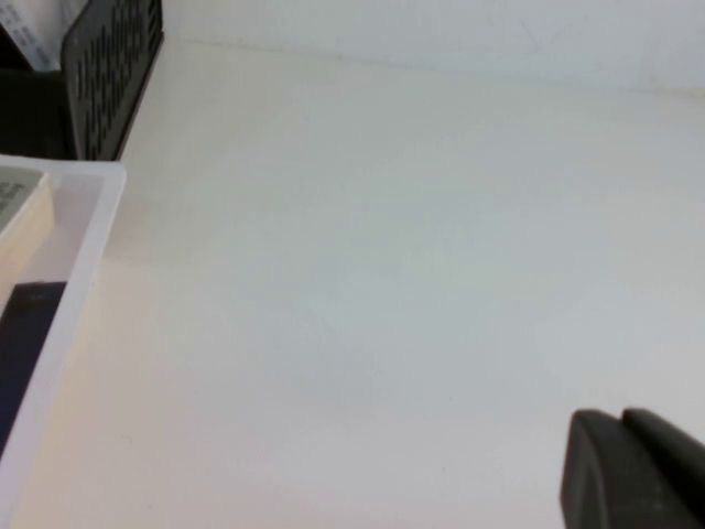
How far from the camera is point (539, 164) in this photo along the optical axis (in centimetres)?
49.1

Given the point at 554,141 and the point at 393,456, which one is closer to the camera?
the point at 393,456

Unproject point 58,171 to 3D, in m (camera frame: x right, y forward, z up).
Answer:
(-0.138, 0.319, 0.051)

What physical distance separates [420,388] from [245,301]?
0.100 meters

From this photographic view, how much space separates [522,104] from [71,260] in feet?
1.334

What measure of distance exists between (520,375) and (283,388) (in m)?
0.119

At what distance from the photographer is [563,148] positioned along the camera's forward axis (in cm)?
51.4

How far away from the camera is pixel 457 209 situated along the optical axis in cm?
43.3

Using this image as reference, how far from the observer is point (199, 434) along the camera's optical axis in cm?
28.3

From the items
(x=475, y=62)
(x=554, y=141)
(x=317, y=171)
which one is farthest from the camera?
(x=475, y=62)

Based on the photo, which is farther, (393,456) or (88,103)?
(88,103)

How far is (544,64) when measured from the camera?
0.590 m

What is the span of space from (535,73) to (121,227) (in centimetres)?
39.7

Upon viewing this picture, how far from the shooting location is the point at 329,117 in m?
0.497

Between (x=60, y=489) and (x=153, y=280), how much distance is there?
0.120m

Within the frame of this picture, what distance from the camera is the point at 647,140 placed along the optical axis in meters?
0.545

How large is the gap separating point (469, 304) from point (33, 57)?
0.869 feet

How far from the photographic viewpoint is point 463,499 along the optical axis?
0.916ft

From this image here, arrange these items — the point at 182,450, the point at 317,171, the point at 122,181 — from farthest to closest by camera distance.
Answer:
the point at 317,171, the point at 122,181, the point at 182,450

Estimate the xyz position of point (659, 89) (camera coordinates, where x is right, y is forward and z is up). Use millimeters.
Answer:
(280, 612, 172)

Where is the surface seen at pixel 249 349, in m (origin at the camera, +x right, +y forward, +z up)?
(-0.049, 0.320, -0.034)

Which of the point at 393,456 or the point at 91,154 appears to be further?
the point at 91,154

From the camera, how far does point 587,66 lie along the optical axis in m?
0.594
